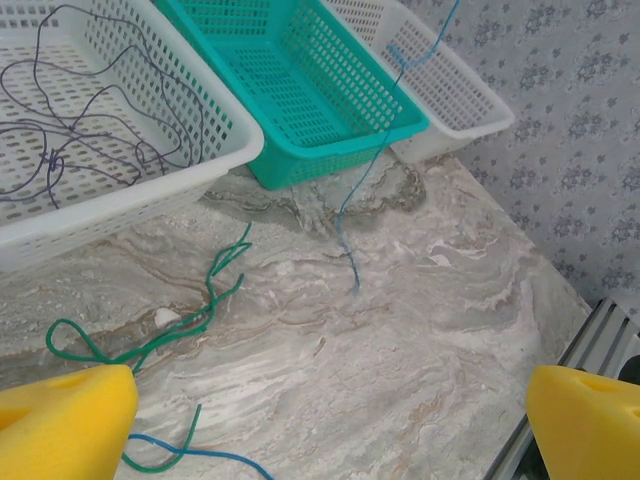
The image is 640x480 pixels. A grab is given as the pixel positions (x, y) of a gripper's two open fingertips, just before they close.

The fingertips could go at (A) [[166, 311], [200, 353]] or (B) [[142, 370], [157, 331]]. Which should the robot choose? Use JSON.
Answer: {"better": "A", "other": "slips"}

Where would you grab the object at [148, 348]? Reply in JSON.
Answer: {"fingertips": [[136, 330], [169, 366]]}

